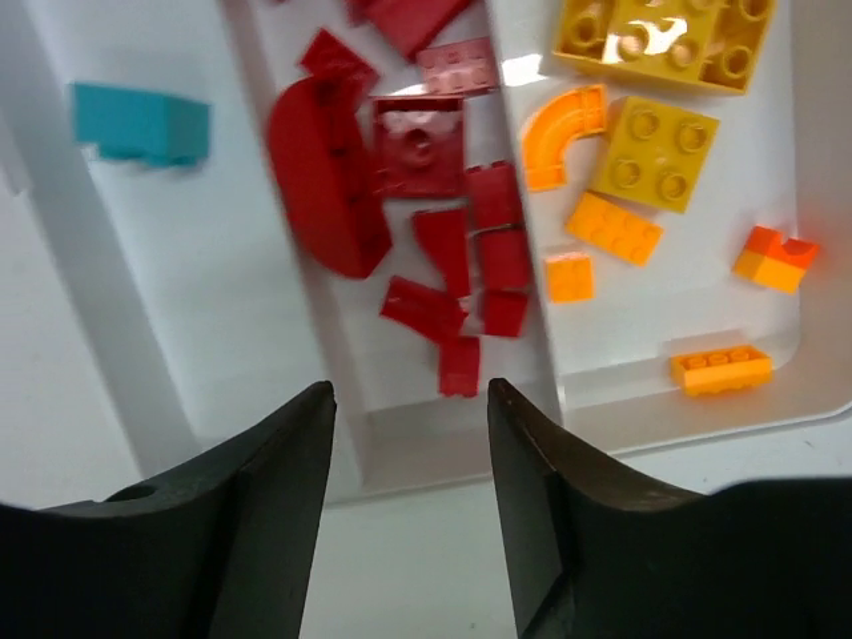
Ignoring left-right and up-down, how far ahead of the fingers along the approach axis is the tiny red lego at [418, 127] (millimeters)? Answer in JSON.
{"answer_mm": 79}
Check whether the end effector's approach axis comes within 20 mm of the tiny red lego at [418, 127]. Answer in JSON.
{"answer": false}
